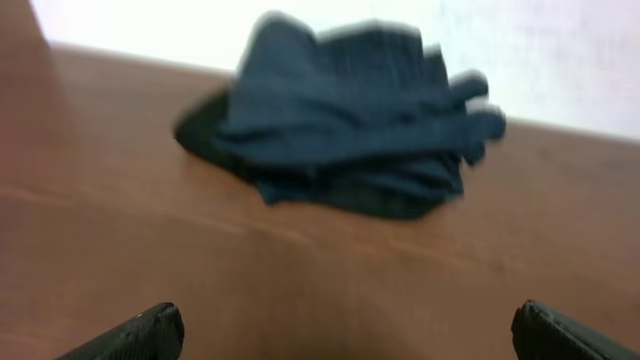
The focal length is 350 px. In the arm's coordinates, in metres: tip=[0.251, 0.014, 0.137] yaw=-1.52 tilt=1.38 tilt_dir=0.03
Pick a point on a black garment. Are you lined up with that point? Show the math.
Black garment: pixel (343, 128)
Spot straight below the gripper: below the picture
Gap right in the picture ≈ 0.001 m
Gap up in the picture ≈ 0.215 m
Picture right, in the arm's axes = (cos(yaw), sin(yaw)) = (cos(-1.52), sin(-1.52)) = (0.051, -0.999)
Picture up, in the arm's axes = (-sin(yaw), cos(yaw)) = (0.999, 0.051)
Move = gap right × picture right + gap up × picture up = 0.001 × (0.051, -0.999) + 0.215 × (0.999, 0.051) = (0.215, 0.010) m
Target = tip + move = (0.251, 0.014) + (0.215, 0.010) = (0.466, 0.024) m
Distance to move = √(0.215² + 0.010²) = 0.215 m
Lined up (within 0.02 m)? 0.215 ≥ 0.02, so no
